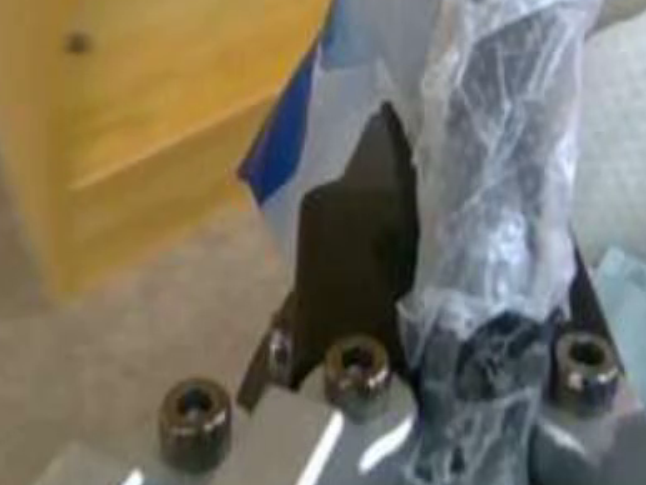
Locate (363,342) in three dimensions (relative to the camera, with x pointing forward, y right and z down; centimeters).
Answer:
(10.3, 0.5, 0.9)

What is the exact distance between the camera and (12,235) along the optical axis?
526mm

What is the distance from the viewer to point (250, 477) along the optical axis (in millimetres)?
84

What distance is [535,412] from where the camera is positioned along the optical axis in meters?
0.10

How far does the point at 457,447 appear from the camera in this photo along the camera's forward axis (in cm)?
10.2

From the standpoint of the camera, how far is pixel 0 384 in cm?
48.7

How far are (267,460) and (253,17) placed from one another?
0.47m

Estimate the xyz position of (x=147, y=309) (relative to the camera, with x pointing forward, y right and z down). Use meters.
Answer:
(0.528, -0.112, 0.032)

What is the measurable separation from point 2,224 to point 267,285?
173 mm

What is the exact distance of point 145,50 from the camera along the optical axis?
50.9cm

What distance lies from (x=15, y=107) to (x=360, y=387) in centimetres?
42.1

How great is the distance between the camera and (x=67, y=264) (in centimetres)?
50.1

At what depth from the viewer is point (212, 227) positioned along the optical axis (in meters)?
0.56

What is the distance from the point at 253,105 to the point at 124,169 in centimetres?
8.5

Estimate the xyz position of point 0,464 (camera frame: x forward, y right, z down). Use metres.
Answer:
(0.469, -0.182, 0.094)

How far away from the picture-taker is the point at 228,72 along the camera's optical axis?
51.6 cm

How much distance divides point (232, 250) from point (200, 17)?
0.12 meters
